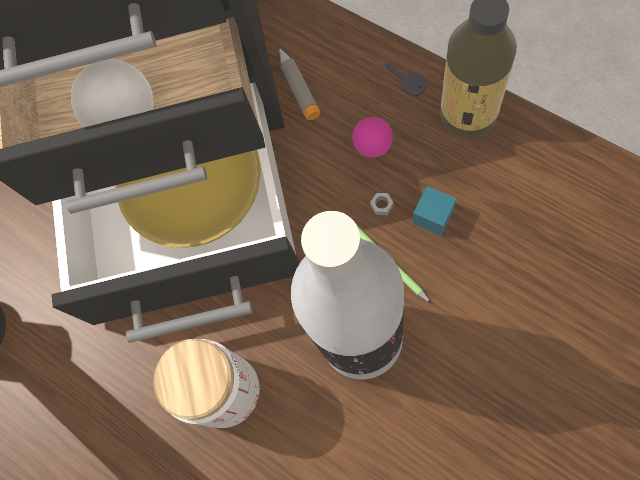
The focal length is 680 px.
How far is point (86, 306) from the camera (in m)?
0.590
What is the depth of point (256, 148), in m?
0.579
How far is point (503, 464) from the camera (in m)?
0.582
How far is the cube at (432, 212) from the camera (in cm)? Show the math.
Physical size ≈ 3.7 cm
Edges: (426, 228), (441, 192)
Apparent size = sqrt((441 - 426)^2 + (228 - 192)^2) = 39 px
Distance = focal length * physical size / apparent size = 680 * 3.7 / 39 = 64.5 cm
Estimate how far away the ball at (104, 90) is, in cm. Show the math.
Physical size ≈ 6.2 cm
Edges: (71, 99), (146, 80)
Apparent size = sqrt((146 - 71)^2 + (99 - 80)^2) = 77 px
Distance = focal length * physical size / apparent size = 680 * 6.2 / 77 = 54.8 cm
